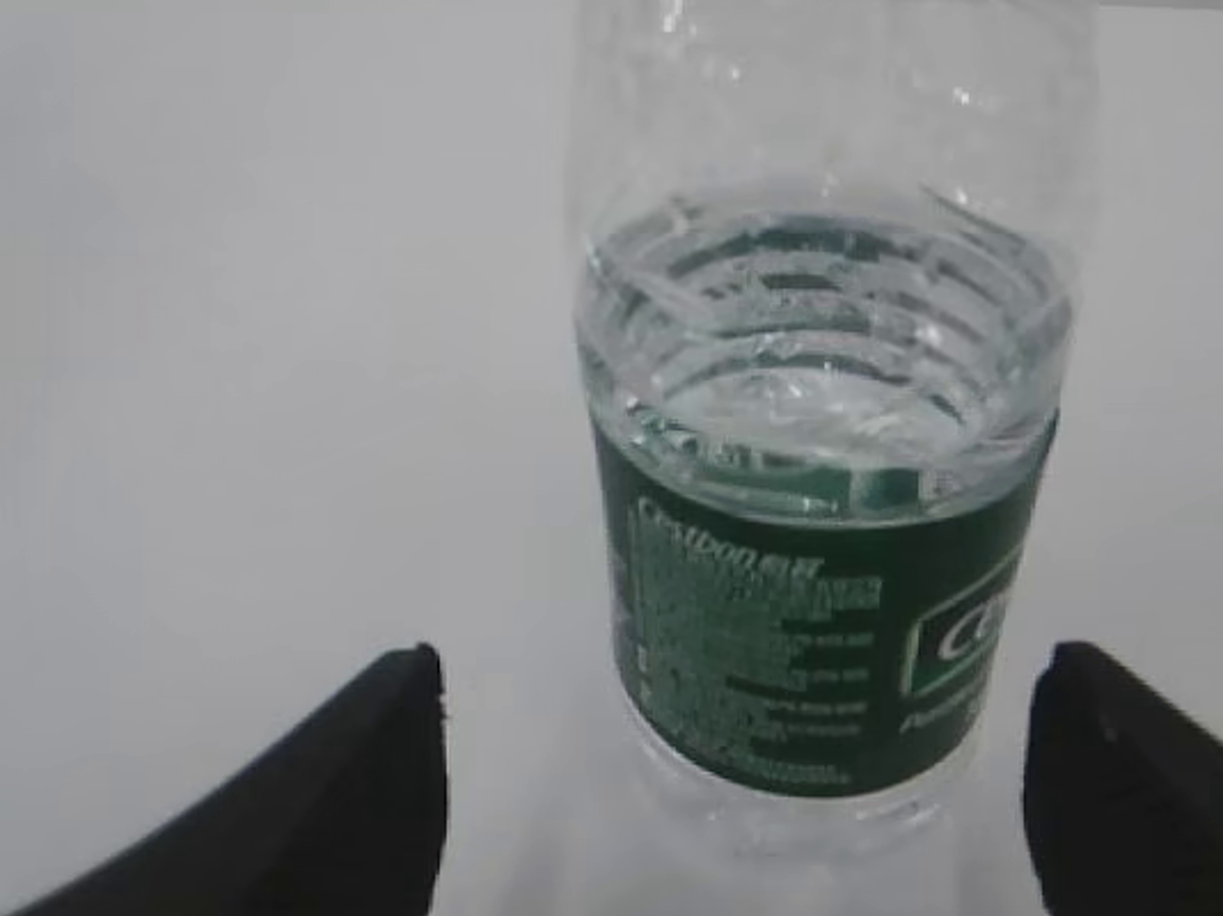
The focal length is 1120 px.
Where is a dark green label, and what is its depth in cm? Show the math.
Position in the image: (811, 660)
Opposite edges: (615, 607), (997, 635)
Span in pixels = √((997 − 615)² + (635 − 607)²) = 383 px
Actual span ≈ 5.1 cm
Depth = focal length × actual span / span in pixels = 1120 × 5.1 / 383 = 14.9 cm
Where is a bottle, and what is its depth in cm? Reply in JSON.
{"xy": [832, 140], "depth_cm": 35.4}
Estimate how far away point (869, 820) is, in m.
0.17
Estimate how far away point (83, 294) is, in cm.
29.3
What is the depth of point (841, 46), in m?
0.40
